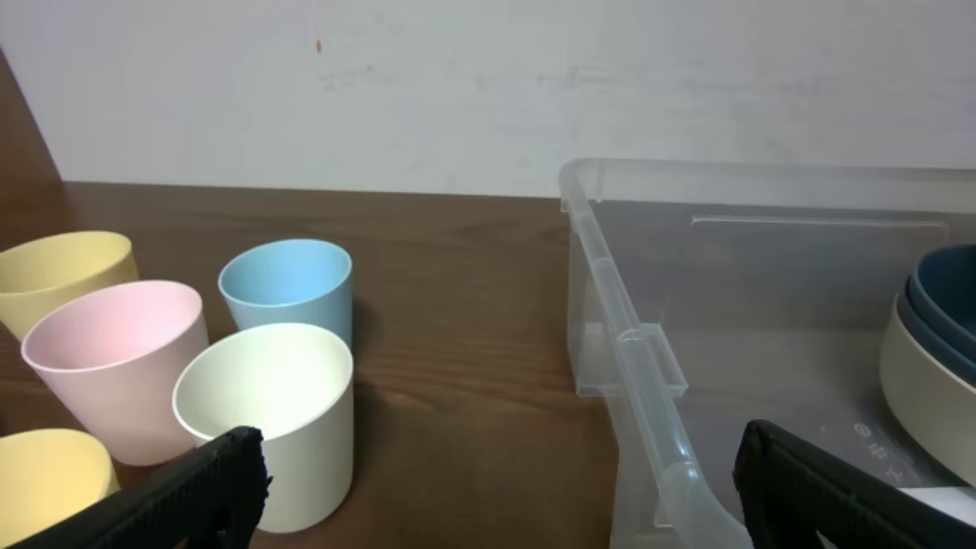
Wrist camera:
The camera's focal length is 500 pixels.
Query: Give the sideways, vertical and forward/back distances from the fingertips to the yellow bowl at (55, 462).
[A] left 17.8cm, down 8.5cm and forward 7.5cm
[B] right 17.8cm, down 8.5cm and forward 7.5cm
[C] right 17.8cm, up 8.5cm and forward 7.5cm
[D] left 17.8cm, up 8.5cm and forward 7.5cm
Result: [A]
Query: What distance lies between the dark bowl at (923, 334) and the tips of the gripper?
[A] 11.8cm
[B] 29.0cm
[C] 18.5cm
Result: [B]
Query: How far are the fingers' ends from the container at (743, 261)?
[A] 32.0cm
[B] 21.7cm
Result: [A]
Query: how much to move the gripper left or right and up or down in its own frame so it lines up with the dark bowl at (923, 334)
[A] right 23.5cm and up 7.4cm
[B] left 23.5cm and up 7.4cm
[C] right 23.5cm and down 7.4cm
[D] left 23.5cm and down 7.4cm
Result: [C]
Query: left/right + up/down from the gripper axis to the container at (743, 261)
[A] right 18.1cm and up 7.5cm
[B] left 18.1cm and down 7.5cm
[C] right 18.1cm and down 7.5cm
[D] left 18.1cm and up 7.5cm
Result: [C]
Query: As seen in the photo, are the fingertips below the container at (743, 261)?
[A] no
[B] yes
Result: [B]
